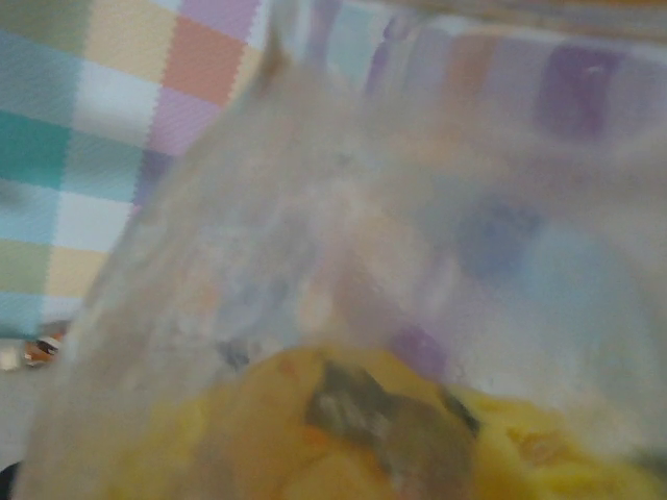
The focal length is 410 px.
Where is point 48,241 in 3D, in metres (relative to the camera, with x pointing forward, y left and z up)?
(0.572, 0.395, 0.015)

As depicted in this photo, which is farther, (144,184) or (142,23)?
(144,184)

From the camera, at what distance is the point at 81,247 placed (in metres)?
0.595

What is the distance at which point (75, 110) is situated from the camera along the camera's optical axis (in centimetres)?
50.2

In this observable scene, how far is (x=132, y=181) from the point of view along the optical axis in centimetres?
57.5

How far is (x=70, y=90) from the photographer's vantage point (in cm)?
48.9

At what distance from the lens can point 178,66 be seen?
1.708 ft

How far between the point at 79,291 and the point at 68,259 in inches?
2.33

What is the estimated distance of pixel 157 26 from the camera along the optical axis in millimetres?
488

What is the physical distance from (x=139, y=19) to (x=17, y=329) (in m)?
0.490

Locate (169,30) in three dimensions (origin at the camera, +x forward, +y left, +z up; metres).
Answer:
(0.496, 0.195, 0.270)

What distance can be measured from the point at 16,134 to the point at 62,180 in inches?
2.80

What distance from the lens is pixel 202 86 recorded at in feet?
1.790

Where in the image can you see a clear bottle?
(344, 260)

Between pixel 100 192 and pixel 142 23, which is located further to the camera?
pixel 100 192

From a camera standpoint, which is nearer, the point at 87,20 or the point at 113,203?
the point at 87,20

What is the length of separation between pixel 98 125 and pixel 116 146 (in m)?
0.033

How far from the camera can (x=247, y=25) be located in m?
0.526
